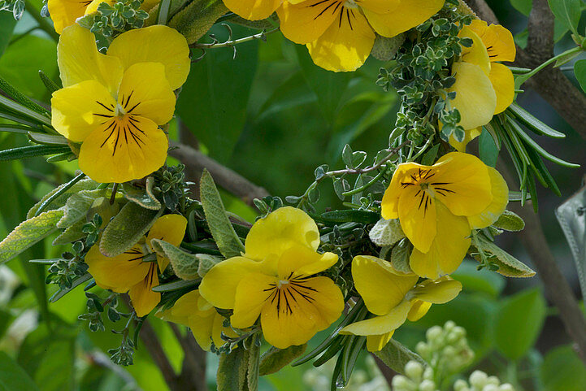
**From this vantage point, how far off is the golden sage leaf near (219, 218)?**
~38.1 centimetres.

